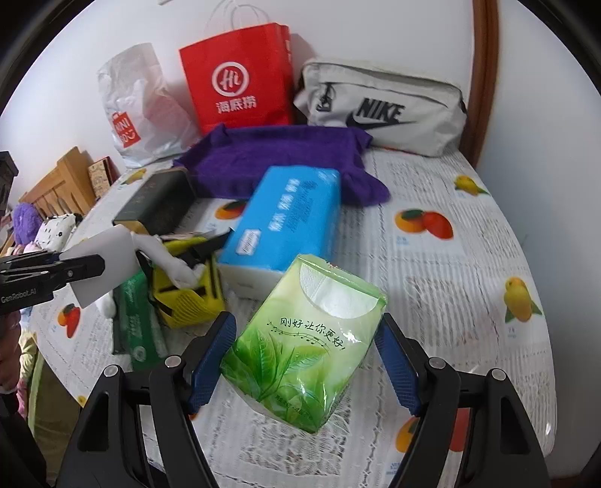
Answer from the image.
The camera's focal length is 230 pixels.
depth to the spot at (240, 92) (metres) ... 0.397
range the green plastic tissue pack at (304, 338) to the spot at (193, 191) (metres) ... 0.322
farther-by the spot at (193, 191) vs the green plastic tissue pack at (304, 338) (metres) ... 0.231
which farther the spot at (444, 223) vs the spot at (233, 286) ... spot at (444, 223)
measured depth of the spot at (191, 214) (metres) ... 0.320
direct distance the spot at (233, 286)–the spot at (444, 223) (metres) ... 0.272
